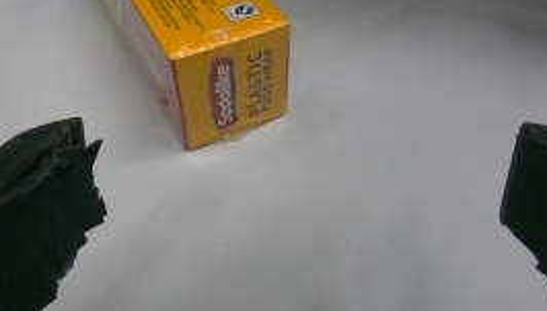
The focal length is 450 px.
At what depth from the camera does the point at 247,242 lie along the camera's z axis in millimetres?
173

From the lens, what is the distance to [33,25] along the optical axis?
262 millimetres

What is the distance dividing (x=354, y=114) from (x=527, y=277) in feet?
0.318

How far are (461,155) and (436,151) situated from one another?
0.011 m

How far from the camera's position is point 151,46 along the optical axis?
0.608ft

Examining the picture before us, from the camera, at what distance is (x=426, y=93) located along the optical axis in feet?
0.752

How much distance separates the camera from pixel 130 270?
0.164 meters

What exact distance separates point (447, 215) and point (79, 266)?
0.469 ft

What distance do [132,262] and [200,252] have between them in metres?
0.025

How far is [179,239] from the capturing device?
0.565 feet

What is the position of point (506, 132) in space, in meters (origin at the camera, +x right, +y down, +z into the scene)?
(0.109, -0.011, 0.213)

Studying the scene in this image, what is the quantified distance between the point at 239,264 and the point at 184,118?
6.4 centimetres

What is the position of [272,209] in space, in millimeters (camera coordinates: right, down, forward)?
(-1, 21, 182)

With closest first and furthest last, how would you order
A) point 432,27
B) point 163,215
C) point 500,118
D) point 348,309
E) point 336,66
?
point 348,309, point 163,215, point 500,118, point 336,66, point 432,27

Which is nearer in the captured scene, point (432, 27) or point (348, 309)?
point (348, 309)

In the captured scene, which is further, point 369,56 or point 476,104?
point 369,56

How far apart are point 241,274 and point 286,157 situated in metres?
0.058

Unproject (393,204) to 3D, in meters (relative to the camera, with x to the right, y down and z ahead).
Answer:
(0.049, 0.020, 0.185)

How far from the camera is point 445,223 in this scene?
0.592 ft

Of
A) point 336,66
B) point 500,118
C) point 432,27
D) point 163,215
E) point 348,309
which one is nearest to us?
point 348,309

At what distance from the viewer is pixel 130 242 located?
171 millimetres

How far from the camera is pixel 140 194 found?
185mm

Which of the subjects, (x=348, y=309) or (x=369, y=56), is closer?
(x=348, y=309)
